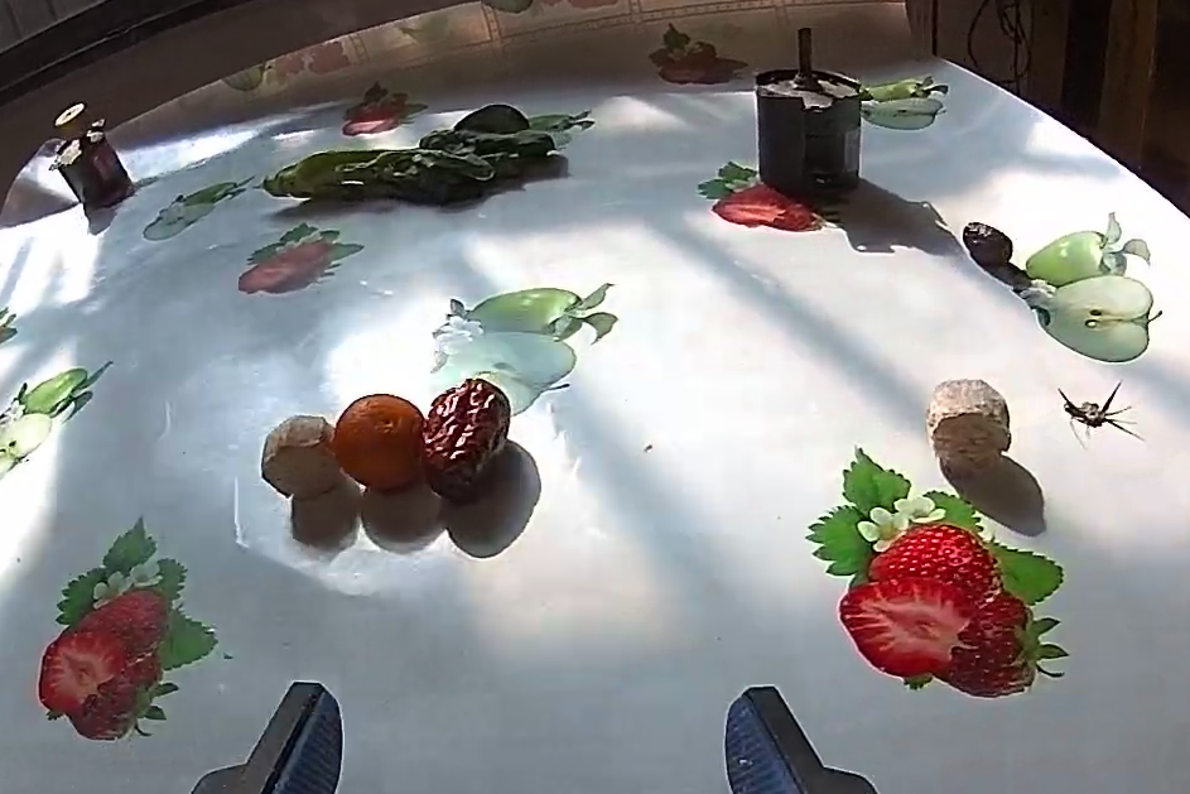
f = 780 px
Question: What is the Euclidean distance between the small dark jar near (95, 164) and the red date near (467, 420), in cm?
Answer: 60.5 centimeters

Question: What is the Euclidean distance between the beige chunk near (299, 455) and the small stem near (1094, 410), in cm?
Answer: 29.3 centimeters

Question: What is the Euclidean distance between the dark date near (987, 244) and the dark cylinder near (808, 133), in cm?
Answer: 11.0 centimeters

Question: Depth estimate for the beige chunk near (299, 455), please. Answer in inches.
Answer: 10.2 inches

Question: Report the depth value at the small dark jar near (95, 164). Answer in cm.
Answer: 60.8 centimeters

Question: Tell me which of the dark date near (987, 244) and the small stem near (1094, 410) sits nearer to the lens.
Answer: the small stem

